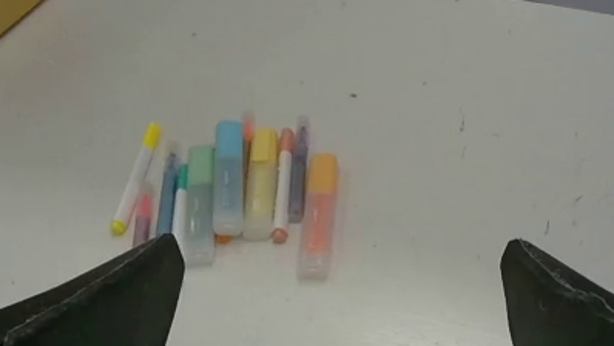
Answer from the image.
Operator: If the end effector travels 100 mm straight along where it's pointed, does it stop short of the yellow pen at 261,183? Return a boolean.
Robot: true
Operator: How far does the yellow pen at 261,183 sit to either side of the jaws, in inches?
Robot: left by 3.3
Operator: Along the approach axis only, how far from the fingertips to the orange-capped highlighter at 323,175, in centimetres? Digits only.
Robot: 24.6
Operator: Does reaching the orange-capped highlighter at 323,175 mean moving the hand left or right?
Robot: left
